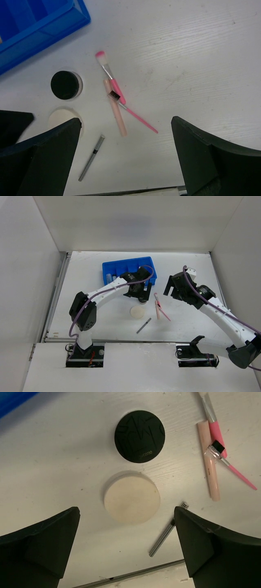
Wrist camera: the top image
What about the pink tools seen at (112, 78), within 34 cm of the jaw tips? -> Yes.
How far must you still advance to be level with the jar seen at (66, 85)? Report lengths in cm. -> 15.7 cm.
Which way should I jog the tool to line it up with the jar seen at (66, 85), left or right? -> Left.
